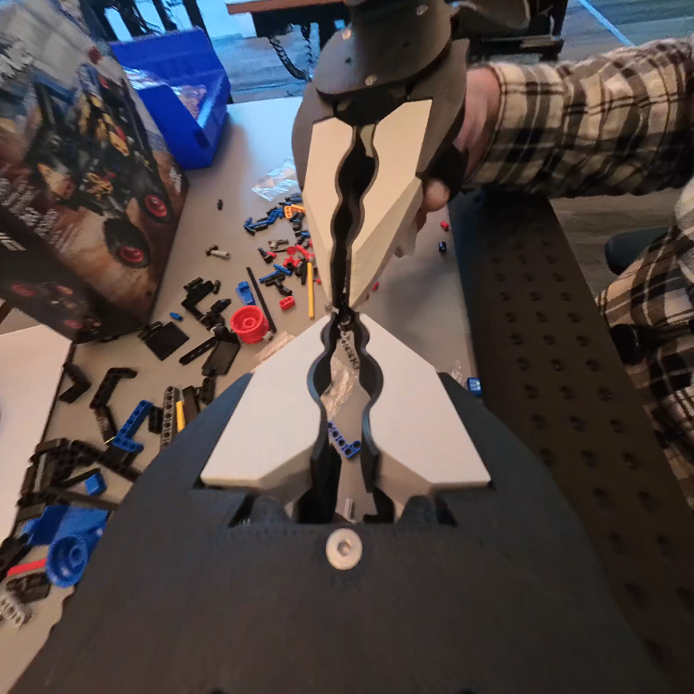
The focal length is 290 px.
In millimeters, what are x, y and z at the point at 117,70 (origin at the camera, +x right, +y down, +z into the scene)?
(-241, -291, 306)

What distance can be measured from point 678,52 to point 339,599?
1.351 feet

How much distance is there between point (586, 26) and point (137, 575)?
3829 mm

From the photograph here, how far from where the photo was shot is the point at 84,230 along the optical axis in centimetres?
24.0

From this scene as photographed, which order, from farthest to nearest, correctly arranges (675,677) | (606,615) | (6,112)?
(6,112) → (675,677) → (606,615)

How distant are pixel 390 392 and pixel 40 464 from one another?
1.007 ft

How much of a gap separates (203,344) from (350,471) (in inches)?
6.99

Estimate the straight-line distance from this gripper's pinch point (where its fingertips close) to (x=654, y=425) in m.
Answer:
0.223

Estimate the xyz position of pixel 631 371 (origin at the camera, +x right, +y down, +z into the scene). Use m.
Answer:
(0.211, 0.018, 0.216)

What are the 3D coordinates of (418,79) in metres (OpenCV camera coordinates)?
(0.035, -0.130, 0.141)

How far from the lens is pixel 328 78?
0.516 ft

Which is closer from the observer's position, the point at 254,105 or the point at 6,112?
the point at 6,112

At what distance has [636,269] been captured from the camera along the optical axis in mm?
248

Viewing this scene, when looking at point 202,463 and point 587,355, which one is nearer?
point 202,463

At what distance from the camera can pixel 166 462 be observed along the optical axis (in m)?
0.068

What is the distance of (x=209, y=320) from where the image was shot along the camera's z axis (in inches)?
11.24

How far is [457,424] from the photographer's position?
0.077 meters

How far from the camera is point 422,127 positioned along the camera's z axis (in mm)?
134

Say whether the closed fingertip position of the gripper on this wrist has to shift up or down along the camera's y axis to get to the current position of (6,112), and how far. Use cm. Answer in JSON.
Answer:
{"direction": "up", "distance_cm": 14.0}

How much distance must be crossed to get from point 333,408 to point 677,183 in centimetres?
38.3

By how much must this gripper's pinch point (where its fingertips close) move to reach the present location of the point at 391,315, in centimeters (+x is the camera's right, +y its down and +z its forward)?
(4.2, -1.4, 12.2)

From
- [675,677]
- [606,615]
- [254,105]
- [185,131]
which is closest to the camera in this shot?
[606,615]

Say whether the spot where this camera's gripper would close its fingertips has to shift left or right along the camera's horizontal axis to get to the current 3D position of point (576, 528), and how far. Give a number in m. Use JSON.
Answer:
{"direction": "right", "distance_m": 0.044}

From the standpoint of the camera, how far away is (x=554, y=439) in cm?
18.8

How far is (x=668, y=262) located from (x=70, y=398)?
499mm

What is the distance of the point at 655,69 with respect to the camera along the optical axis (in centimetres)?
22.5

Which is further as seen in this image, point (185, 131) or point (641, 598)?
point (185, 131)
